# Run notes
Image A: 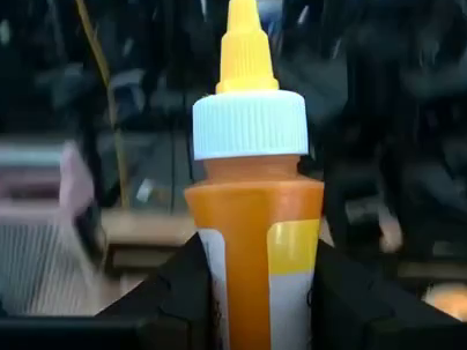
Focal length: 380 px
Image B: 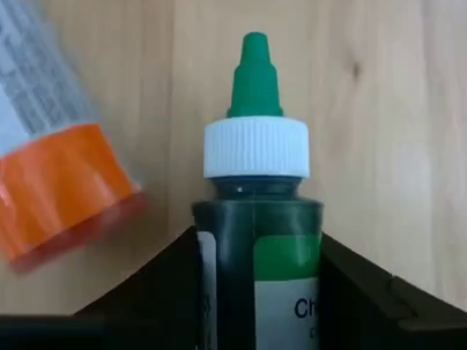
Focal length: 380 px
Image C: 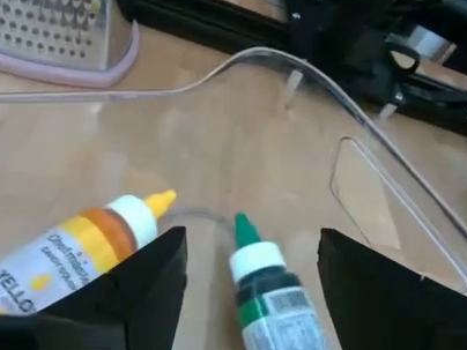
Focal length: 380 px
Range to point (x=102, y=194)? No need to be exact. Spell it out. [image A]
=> Two hundred twenty-six centimetres.
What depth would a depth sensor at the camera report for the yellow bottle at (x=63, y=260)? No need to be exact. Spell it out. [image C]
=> Fifteen centimetres.
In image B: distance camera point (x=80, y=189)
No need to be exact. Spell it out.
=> Seven centimetres.
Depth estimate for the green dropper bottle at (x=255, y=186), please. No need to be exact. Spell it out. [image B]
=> Nine centimetres.
